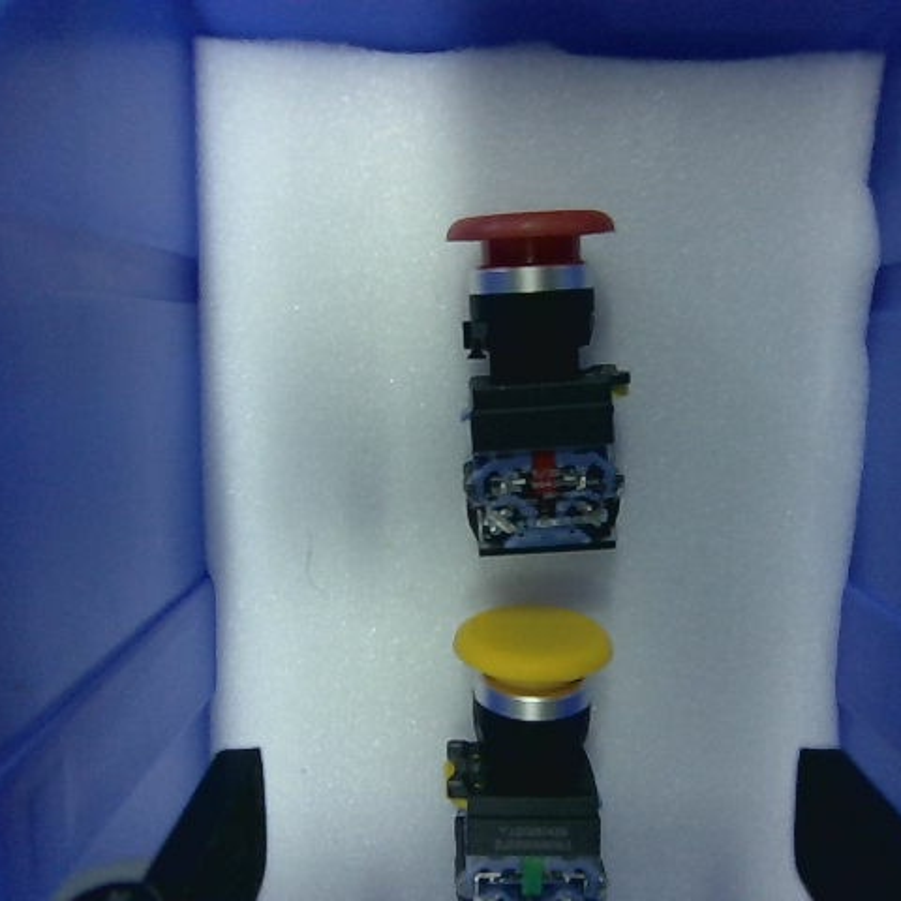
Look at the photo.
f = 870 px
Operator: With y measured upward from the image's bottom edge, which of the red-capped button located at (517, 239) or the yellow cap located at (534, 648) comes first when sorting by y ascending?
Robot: the yellow cap
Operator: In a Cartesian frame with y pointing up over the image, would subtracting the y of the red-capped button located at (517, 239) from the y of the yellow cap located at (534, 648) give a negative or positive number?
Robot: negative
